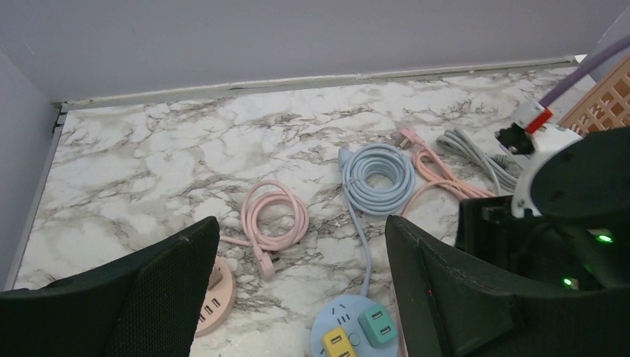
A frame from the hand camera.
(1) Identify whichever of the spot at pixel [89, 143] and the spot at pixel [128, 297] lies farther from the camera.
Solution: the spot at pixel [89, 143]
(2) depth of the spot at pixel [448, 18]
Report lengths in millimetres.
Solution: 629mm
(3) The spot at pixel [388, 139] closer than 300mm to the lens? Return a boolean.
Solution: false
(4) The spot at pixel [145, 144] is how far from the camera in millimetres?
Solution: 572mm
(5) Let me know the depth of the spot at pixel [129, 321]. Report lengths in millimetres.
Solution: 76mm
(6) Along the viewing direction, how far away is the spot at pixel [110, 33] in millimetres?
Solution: 540mm
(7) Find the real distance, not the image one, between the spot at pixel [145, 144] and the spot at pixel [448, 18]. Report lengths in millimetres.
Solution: 622mm
